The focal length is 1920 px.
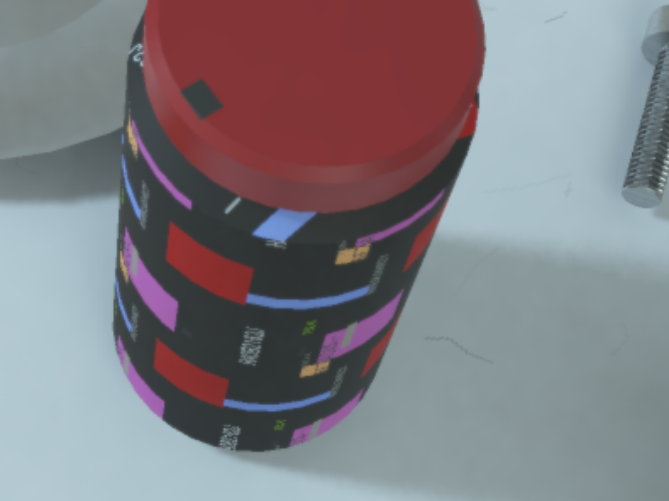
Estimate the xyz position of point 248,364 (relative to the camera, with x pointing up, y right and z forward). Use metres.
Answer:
(-0.022, -0.017, 0.377)

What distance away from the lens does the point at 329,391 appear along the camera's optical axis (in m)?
0.40

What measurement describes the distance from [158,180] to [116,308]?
92 millimetres

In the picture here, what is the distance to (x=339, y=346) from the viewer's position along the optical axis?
0.38 m

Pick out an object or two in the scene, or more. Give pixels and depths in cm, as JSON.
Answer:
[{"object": "jar", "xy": [287, 158], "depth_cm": 30.8}]

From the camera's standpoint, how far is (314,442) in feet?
1.42

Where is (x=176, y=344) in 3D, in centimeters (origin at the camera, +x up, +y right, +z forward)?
(-1.9, -3.1, 38.2)

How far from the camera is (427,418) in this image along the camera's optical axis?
1.443 feet

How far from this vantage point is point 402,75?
0.32 metres

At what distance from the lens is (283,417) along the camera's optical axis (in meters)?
0.41

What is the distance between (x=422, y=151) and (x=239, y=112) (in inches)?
1.20

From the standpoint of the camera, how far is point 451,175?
33.3cm

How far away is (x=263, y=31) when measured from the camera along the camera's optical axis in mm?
317
